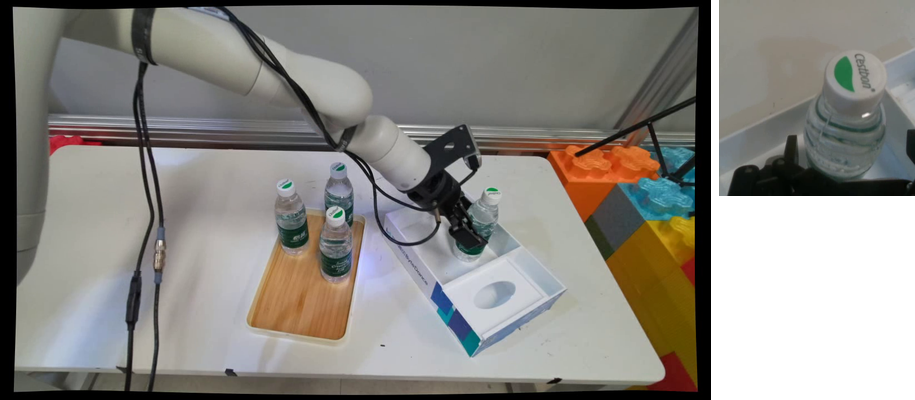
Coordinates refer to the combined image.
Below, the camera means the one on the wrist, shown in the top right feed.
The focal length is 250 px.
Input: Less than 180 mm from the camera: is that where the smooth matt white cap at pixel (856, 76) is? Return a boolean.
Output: true
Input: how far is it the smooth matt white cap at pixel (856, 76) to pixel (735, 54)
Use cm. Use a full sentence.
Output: Measured point to point, the smooth matt white cap at pixel (856, 76) and pixel (735, 54) are 28.5 cm apart.
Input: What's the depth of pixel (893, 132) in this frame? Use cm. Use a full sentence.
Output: Pixel (893, 132) has a depth from the camera of 27.2 cm.
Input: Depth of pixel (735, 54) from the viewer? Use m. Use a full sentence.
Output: Along the camera's viewing axis, pixel (735, 54) is 0.369 m out.
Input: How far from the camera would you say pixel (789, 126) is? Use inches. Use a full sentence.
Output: Pixel (789, 126) lies at roughly 10.7 in from the camera.
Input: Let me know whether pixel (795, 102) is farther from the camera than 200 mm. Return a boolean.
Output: true
